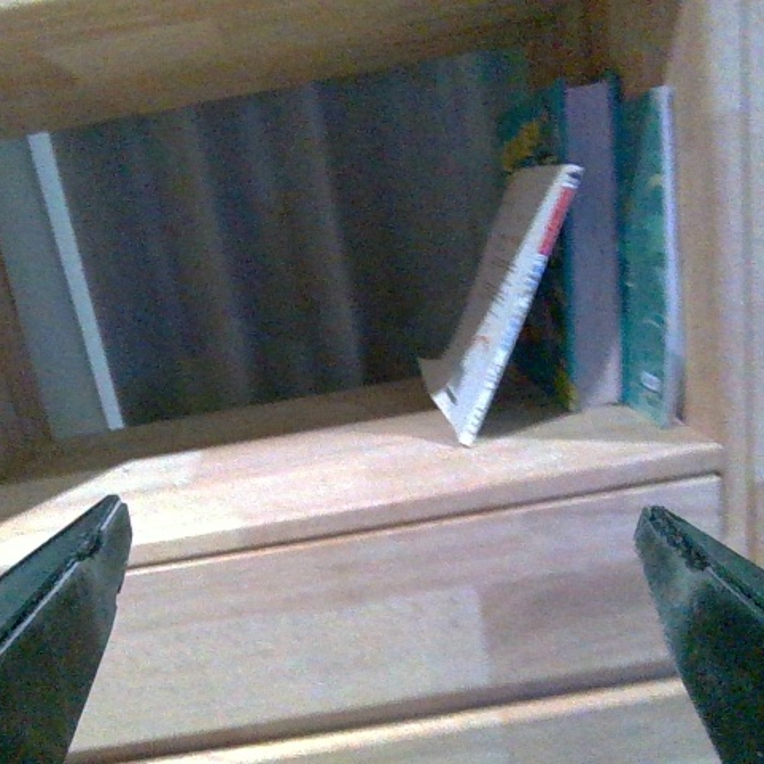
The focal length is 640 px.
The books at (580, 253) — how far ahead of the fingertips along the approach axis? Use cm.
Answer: 37.3 cm
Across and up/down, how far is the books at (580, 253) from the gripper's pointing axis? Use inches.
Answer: Right: 7.0 in; down: 3.0 in
